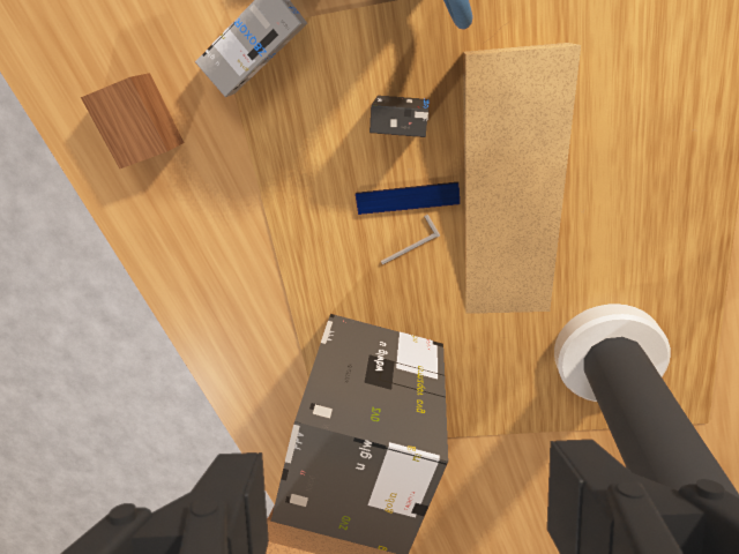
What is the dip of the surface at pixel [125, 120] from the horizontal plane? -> approx. 0 deg
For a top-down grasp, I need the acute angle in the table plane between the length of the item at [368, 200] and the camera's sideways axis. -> approx. 8 deg
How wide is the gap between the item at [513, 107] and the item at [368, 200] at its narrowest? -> approx. 0.4 centimetres
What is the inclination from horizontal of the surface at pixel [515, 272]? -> approx. 10 deg
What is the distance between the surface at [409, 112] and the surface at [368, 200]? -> approx. 9.3 centimetres
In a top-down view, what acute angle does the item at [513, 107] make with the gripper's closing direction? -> approx. 86 deg
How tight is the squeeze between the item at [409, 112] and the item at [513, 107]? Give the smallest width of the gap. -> approx. 2.5 centimetres
